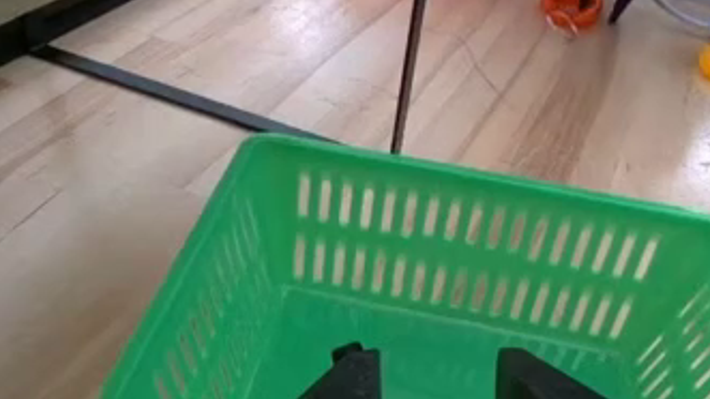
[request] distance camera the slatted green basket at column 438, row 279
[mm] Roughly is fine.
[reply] about 240 mm
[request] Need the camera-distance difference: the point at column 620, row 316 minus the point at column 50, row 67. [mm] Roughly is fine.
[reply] about -141 mm
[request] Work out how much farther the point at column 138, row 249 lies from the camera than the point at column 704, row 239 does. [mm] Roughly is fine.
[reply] about 59 mm
